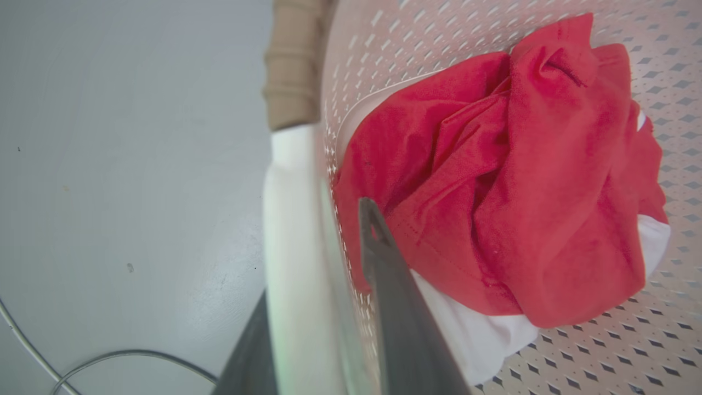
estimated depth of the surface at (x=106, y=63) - 21.7 cm
